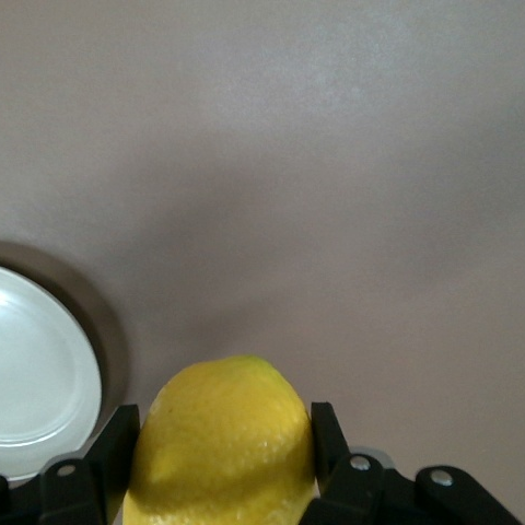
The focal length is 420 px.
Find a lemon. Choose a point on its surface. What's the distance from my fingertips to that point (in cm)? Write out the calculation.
Where the fingertips would meet: pixel (225, 418), depth ~ 16.4 cm
Lemon: pixel (224, 448), depth ~ 12.1 cm
Forward = object depth - fingertip depth = 12.1 - 16.4 = -4.3 cm
Right of the fingertips ~ 0.3 cm
Down from the fingertips ~ -0.7 cm
Total distance = sqrt(forward**2 + right**2 + down**2) = sqrt((-4.3)**2 + 0.3**2 + (-0.7)**2) = 4.4 cm
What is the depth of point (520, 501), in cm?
38.8
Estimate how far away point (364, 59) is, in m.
0.277
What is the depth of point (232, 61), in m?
0.278
